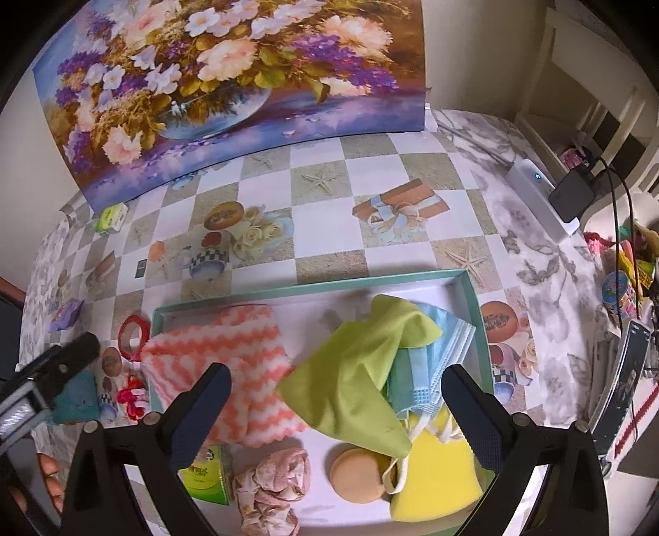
Q: Which object, the spot at <252, 94> or the yellow sponge at <437, 483>, has more distance to the camera? Use a full sentence.
A: Comparing the spot at <252, 94> with the yellow sponge at <437, 483>, the object at greater depth is the spot at <252, 94>.
Q: Tell me how far into the scene the spot at <295, 360> sits, measured from the camera. Use a full sentence.
A: The scene depth at the spot at <295, 360> is 209 millimetres.
Q: From this vantage point, how far off is the teal-rimmed white tray at <313, 288>? Use a full sentence.
A: Looking through the camera, the teal-rimmed white tray at <313, 288> is about 204 millimetres away.
Q: From where this photo was taken, how far away is the light blue face masks at <433, 355>? Use a full sentence.
A: The camera is separated from the light blue face masks at <433, 355> by 167 millimetres.
Q: What's the 3D distance the teal-rimmed white tray at <313, 288> to the yellow sponge at <437, 483>? Use a full sentence.
A: The distance of the teal-rimmed white tray at <313, 288> from the yellow sponge at <437, 483> is about 185 millimetres.
